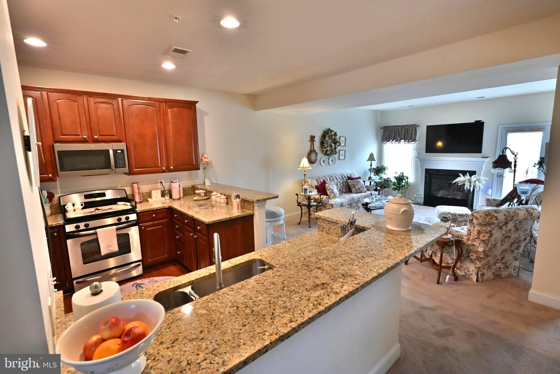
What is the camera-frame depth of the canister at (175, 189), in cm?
428.2
